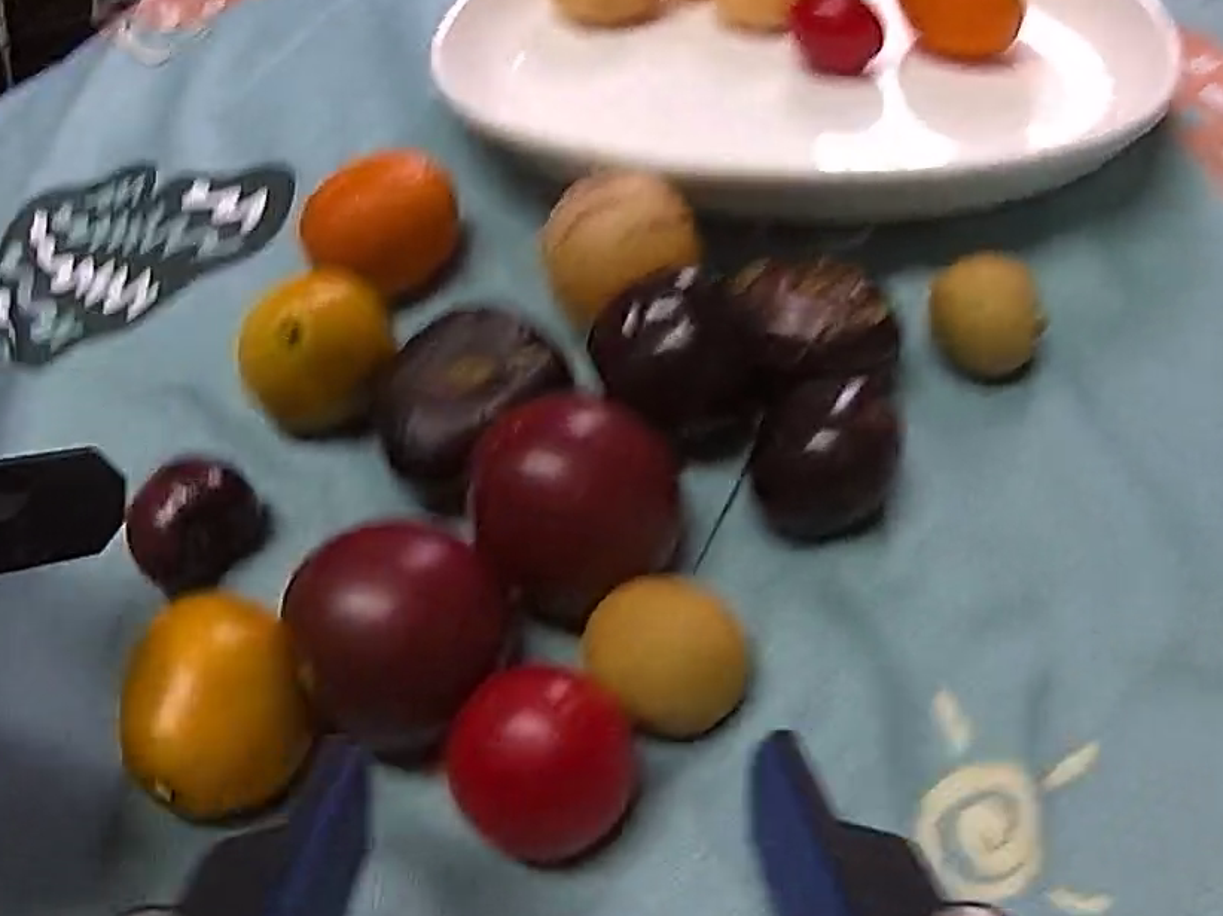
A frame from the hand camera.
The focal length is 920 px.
[request] What's the camera depth reading for the red fruit at (545, 771)?
[reply] 132 millimetres.
[request] Measured side to side, is the red fruit at (545, 771) larger than 55 millimetres?
[reply] No.
[request] Which one's nearer, the orange at (380, 220) or the small yellow fruit at (661, 643)?
[reply] The small yellow fruit.
